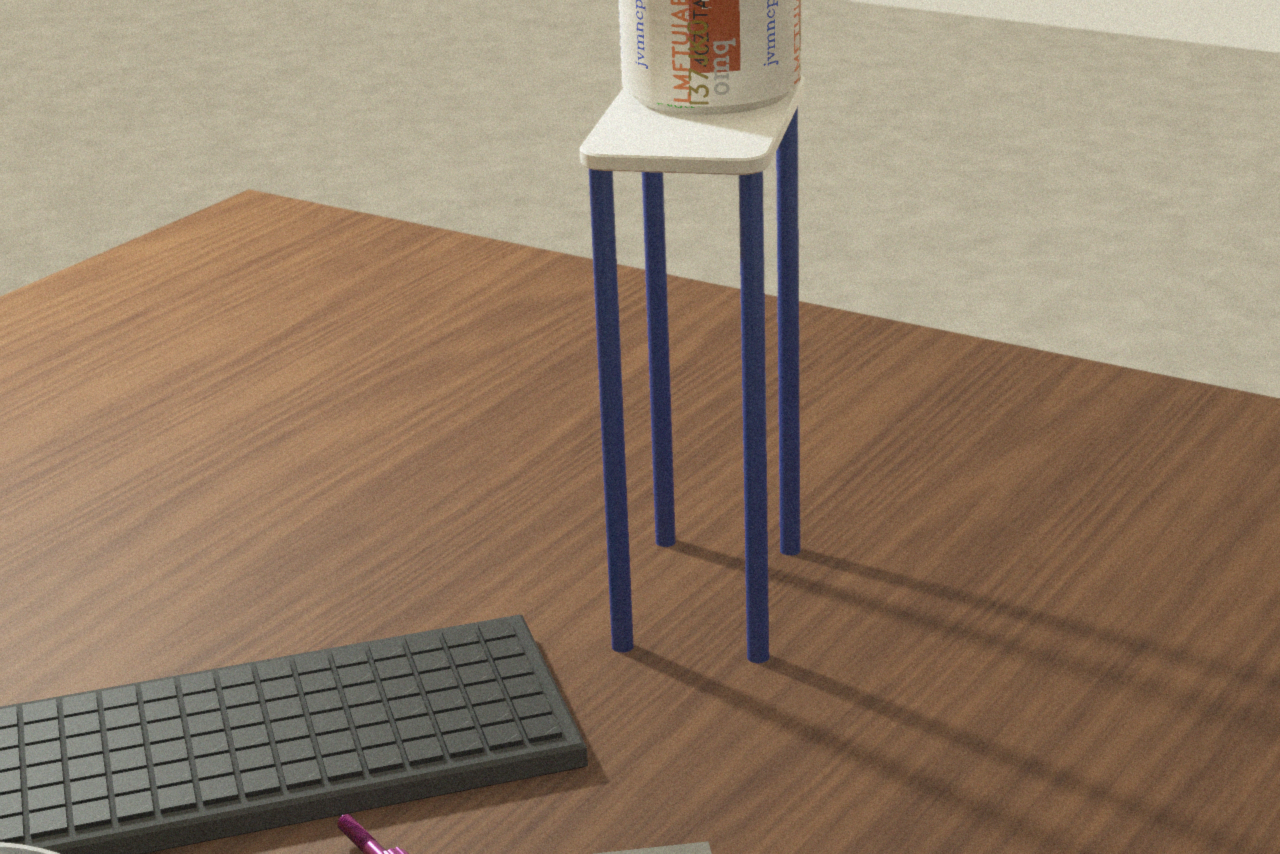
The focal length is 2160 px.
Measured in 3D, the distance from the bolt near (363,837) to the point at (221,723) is 119 millimeters.
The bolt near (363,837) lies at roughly 953 millimeters from the camera.
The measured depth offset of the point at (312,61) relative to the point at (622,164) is 4218 millimeters.
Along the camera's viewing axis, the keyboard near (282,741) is 1019 millimeters out.
